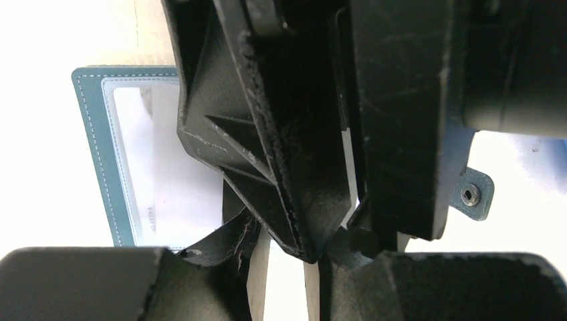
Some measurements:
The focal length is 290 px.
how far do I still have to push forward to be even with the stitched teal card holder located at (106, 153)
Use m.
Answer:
0.013 metres
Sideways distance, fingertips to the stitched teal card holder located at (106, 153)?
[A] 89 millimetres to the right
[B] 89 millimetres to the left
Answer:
[B] 89 millimetres to the left
